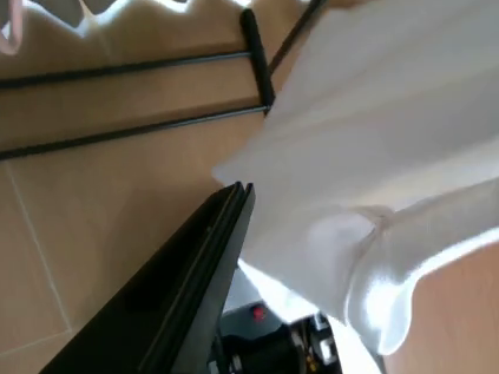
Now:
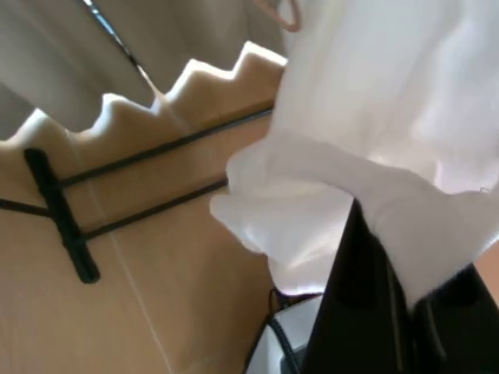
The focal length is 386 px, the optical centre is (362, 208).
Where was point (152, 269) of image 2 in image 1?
[56, 210]
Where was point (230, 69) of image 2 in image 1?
[183, 0]
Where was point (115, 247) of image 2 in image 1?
[11, 178]
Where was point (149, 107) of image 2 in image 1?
[74, 26]
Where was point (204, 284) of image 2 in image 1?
[118, 235]
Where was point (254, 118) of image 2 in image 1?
[205, 60]
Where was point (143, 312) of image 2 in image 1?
[39, 256]
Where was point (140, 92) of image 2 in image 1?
[67, 7]
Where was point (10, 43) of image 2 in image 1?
out of view
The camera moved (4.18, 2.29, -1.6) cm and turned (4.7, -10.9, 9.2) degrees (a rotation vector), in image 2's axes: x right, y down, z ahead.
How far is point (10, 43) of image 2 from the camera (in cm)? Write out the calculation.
Same point in image 1: out of view, so can't triangulate
Estimated depth ≈ 72.9 cm
